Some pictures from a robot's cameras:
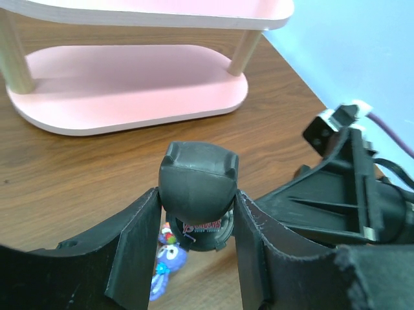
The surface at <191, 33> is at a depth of 0.602 meters.
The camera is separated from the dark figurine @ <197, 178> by 0.126 meters.
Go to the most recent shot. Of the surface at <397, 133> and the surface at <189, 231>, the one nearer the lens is the surface at <189, 231>.
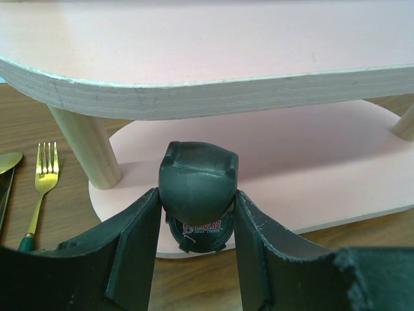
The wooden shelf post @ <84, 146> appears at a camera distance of 0.193 meters.
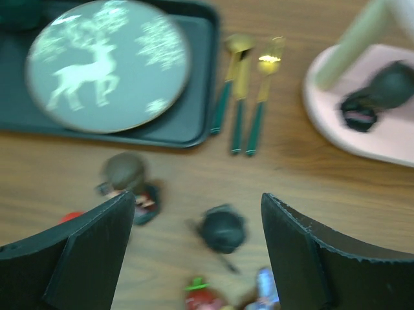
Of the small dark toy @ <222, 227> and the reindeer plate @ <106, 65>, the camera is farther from the reindeer plate.
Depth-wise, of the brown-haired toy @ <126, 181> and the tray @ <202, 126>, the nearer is the brown-haired toy.
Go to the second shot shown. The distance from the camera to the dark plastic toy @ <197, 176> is 0.125 meters.
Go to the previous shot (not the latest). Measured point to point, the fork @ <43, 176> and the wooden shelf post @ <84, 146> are 0.129 meters apart.
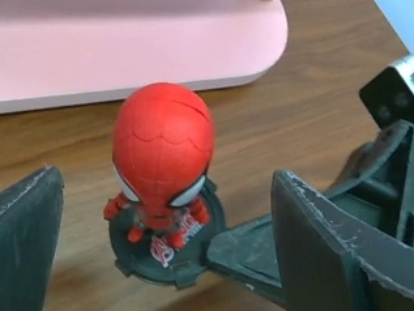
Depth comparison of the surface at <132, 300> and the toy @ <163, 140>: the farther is the surface at <132, 300>.
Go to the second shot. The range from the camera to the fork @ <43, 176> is 0.280 meters.
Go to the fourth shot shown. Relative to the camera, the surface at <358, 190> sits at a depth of 0.247 meters.
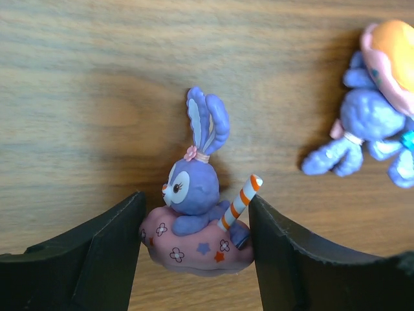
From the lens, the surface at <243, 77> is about 0.148 meters away.
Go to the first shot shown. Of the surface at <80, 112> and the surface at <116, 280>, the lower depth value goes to the surface at <116, 280>.
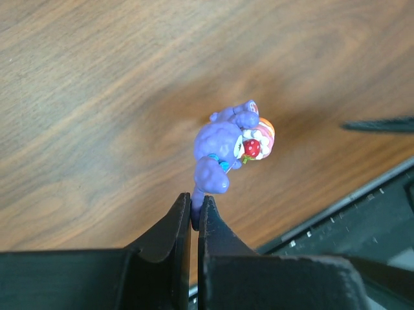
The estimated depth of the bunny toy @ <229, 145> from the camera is 0.144 meters.
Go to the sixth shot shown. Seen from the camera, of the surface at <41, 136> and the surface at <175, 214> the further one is the surface at <41, 136>.
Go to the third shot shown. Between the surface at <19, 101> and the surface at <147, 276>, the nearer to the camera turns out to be the surface at <147, 276>.
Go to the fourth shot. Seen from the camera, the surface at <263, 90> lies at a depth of 0.445 meters.
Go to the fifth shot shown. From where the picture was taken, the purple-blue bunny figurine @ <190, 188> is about 0.116 meters away.
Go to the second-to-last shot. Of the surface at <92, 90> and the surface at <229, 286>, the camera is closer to the surface at <92, 90>.
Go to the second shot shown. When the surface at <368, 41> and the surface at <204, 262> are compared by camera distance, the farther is the surface at <204, 262>.
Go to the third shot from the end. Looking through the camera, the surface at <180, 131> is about 0.159 meters away.
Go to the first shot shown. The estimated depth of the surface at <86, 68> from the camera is 0.398 meters.
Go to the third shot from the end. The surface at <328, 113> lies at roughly 0.473 meters from the camera.
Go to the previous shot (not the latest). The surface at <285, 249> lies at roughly 0.079 meters from the camera.
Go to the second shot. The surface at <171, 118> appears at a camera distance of 0.092 meters.
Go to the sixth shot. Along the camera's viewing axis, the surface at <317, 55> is 0.248 meters out.
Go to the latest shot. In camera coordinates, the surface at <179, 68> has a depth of 0.228 meters.
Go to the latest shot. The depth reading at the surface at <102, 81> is 0.220 meters.
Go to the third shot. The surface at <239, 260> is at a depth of 0.304 meters.
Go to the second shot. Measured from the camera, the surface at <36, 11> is 0.108 meters away.
